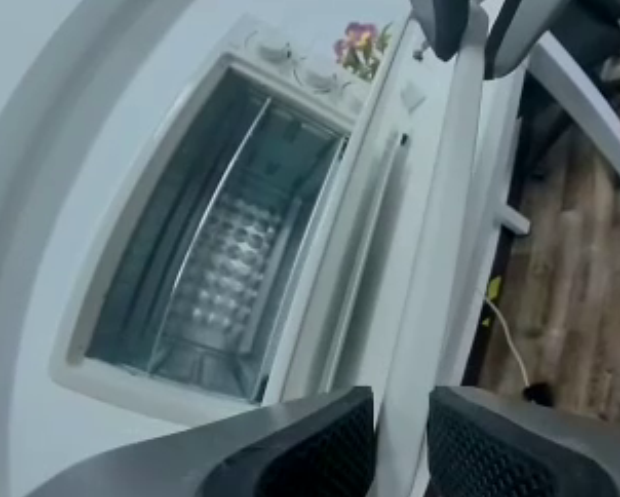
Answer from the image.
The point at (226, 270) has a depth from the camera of 520 mm.
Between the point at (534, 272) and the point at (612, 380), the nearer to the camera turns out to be the point at (612, 380).
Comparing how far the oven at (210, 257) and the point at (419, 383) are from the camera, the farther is the oven at (210, 257).
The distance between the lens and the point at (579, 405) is 575 mm.
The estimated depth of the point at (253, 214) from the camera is 545 mm.
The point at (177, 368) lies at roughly 316 mm from the camera.
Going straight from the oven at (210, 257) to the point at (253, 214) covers 102 mm.
